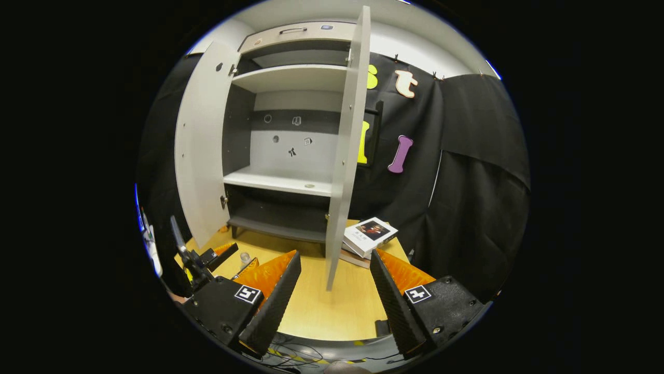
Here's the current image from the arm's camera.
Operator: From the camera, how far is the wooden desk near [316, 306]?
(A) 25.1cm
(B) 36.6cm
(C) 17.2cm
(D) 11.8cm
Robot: B
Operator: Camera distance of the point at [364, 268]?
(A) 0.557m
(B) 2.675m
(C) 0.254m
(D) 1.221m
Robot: A
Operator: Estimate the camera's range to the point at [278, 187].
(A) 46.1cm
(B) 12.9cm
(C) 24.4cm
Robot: A
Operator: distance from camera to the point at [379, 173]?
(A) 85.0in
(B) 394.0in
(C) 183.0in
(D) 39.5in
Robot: D
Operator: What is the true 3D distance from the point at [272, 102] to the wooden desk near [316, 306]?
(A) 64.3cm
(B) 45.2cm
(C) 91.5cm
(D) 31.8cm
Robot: C
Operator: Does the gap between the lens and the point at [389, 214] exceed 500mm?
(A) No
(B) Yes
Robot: B
